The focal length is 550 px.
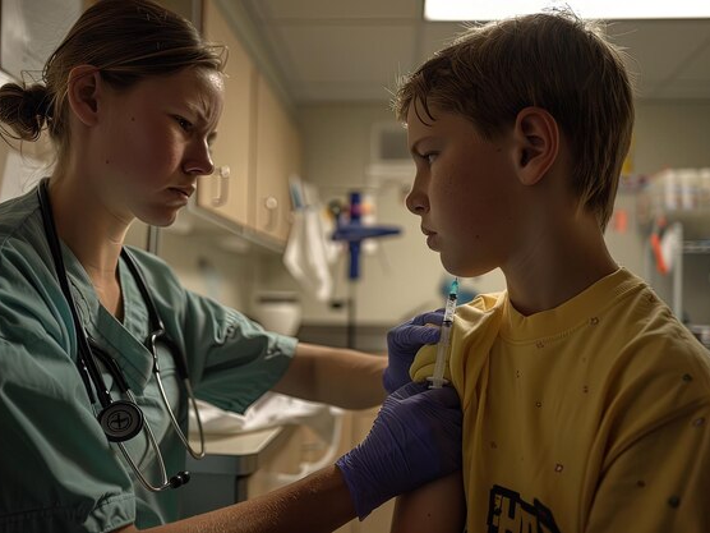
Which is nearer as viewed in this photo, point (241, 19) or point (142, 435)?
point (142, 435)

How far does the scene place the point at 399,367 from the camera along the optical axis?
0.78m

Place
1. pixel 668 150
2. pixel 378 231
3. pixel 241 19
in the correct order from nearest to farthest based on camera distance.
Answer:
pixel 668 150
pixel 241 19
pixel 378 231

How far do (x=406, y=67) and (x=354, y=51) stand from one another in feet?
1.53

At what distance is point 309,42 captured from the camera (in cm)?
125

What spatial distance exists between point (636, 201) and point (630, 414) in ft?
1.31

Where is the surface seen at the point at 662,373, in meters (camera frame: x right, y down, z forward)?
(0.26, 0.09, 0.46)

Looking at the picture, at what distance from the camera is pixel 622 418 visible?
47 cm

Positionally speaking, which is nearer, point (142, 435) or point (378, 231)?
point (142, 435)

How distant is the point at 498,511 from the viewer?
0.55m

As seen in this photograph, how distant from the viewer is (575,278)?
585 mm

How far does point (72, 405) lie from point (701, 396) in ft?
1.87

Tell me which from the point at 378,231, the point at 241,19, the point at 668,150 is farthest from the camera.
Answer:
the point at 378,231

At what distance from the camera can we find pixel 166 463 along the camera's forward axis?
31.7 inches

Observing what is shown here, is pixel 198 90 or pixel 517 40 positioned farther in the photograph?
pixel 198 90

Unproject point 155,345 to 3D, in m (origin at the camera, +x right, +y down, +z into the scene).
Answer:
(-0.30, 0.12, 0.82)

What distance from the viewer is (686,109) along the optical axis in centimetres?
69

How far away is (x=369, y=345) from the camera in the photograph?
1.93 meters

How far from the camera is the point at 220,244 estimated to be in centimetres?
222

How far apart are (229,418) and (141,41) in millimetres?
730

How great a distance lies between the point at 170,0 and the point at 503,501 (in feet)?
2.55

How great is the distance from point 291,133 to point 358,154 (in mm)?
621

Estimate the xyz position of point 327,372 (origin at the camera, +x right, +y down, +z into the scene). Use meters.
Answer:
(-0.05, 0.19, 1.01)
